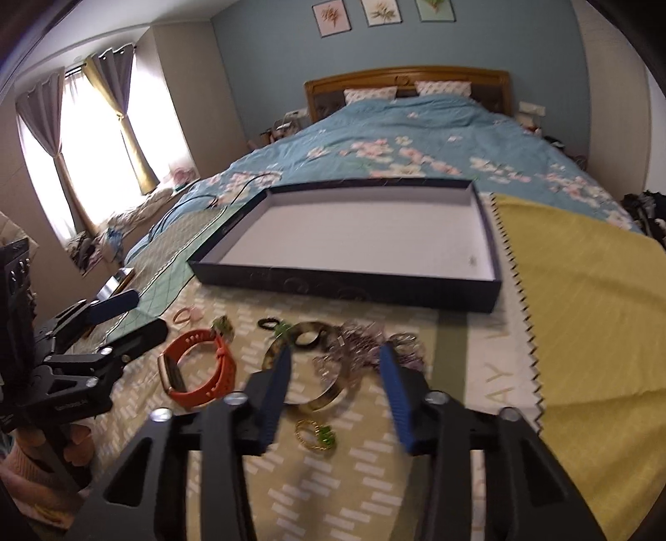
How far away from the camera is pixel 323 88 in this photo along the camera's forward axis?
5.899ft

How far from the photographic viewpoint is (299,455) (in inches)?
4.79

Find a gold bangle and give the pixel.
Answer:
(329, 400)

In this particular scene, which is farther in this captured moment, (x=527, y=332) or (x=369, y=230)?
(x=369, y=230)

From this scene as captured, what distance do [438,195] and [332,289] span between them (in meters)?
0.196

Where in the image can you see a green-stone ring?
(316,435)

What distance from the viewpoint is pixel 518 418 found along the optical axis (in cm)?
6.0

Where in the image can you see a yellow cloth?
(583, 325)

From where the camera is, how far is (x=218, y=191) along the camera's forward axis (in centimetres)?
88.5

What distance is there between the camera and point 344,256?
24.6 centimetres

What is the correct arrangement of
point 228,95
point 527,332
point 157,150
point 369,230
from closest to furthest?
1. point 527,332
2. point 369,230
3. point 157,150
4. point 228,95

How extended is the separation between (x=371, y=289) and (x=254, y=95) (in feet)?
9.765

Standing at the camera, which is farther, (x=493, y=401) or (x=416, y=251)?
(x=416, y=251)

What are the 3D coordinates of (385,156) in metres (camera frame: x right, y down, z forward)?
(0.141, -0.364, 0.632)

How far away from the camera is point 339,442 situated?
0.125 meters

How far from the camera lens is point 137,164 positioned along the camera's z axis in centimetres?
168.6

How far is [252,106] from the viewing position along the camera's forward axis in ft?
7.246

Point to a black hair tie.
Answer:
(269,323)

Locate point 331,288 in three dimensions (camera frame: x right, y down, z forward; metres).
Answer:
(-0.002, 0.000, 0.199)

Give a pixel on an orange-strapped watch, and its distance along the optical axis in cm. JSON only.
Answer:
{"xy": [200, 375], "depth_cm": 17.5}

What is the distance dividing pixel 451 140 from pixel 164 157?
2.595 meters

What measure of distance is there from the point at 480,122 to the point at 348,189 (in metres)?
1.522
